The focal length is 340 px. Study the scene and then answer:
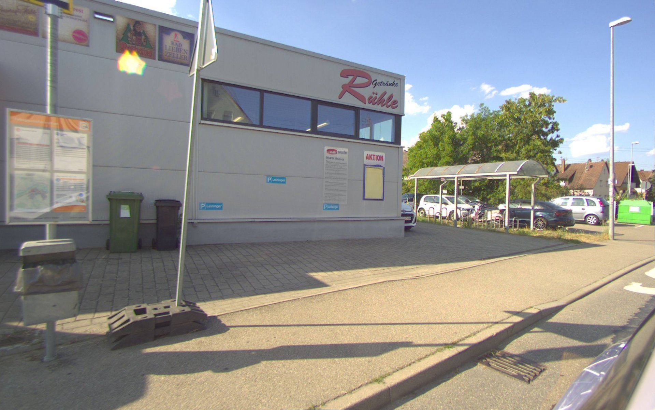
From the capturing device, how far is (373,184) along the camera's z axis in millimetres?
9704

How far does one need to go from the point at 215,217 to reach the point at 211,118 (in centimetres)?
211

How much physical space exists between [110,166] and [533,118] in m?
36.8

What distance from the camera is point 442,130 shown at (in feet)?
127

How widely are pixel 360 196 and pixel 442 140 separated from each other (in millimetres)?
34315

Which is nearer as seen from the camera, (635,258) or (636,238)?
(635,258)

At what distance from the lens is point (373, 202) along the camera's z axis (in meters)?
9.70

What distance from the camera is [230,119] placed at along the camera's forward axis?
25.3 feet

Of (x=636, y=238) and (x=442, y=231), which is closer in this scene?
(x=442, y=231)

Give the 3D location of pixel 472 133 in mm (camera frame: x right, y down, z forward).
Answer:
(15907, -6970, 36087)

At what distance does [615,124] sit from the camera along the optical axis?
13.0 metres

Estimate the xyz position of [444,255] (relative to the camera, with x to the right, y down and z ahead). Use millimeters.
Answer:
(2921, 1251, 8191)

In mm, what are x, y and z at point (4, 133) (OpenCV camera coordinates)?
(-5376, -1101, 5713)

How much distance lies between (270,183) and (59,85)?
18.4 feet

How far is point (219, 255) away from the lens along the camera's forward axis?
6.34 metres

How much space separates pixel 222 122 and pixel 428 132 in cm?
3542

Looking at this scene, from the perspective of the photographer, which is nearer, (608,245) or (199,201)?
(199,201)

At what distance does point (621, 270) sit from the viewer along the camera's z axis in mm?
7258

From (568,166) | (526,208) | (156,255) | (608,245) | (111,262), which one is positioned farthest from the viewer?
(568,166)

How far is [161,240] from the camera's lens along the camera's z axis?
6.43 metres

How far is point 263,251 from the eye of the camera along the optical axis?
22.5 ft

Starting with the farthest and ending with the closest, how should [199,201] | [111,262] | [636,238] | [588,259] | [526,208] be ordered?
1. [526,208]
2. [636,238]
3. [588,259]
4. [199,201]
5. [111,262]

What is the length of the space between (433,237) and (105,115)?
29.1 ft
